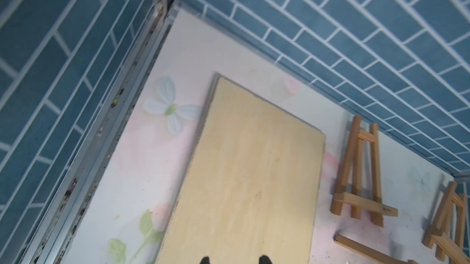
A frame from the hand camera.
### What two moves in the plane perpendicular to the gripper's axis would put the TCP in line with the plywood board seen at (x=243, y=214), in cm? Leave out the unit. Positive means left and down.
-1.7, 16.8

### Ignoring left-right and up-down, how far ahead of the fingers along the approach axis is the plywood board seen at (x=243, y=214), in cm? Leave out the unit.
20.8

